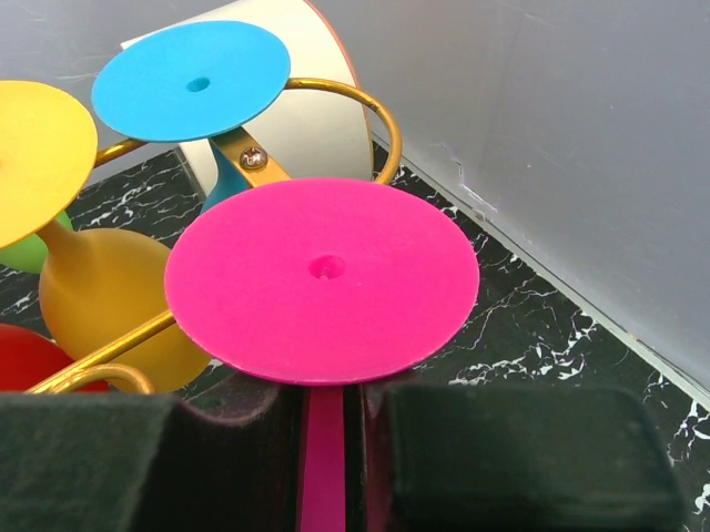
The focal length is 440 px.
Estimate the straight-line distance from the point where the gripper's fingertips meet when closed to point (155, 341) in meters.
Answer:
0.117

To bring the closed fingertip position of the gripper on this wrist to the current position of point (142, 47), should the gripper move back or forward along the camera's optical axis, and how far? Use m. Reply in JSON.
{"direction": "forward", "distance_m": 0.027}

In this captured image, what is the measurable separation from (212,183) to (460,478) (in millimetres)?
375

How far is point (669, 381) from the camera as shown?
1.394 ft

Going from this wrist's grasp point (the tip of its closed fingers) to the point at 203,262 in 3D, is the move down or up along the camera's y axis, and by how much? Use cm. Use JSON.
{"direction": "up", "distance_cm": 1.9}

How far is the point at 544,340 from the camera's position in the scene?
1.506ft

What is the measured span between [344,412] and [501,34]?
458mm

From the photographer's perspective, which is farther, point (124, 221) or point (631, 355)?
point (124, 221)

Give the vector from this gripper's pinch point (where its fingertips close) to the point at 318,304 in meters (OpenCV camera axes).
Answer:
(0.000, -0.009, -0.051)

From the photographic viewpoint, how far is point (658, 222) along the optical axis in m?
0.394

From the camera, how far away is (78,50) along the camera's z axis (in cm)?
56.3

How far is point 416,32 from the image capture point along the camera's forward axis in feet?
1.746

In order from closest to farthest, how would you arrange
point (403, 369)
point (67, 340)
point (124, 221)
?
point (403, 369)
point (67, 340)
point (124, 221)

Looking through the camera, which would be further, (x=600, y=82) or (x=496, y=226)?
(x=496, y=226)

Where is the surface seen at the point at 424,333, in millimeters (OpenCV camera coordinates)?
(14, 13, 91)

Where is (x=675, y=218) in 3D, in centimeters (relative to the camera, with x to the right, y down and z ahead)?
(28.1, -4.5, 38.0)

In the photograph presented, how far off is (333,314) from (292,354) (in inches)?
0.54

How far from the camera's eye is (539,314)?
478mm

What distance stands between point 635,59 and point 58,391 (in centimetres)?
43.0

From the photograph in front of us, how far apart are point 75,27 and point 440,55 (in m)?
0.460

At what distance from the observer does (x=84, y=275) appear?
189 millimetres

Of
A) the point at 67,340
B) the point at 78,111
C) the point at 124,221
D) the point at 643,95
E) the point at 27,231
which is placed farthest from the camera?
the point at 124,221

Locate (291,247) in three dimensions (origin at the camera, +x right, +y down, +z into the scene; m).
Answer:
(-0.016, -0.006, 0.111)

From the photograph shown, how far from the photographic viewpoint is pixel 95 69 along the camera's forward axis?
0.587 m

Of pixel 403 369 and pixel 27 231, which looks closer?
pixel 403 369

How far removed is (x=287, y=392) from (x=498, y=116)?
19.21 inches

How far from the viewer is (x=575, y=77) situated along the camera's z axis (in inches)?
15.50
